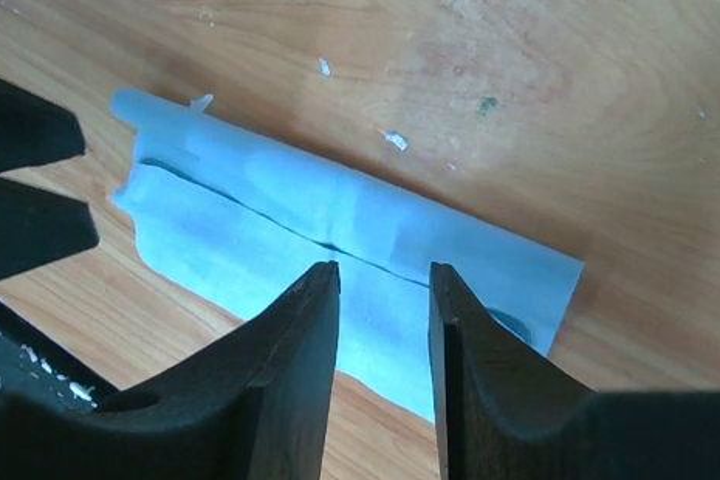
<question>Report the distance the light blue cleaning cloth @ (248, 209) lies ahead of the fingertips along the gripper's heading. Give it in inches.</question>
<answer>I'd say 1.4 inches.</answer>
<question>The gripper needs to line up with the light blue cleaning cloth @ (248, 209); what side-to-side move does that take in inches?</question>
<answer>1.5 inches left or so.</answer>
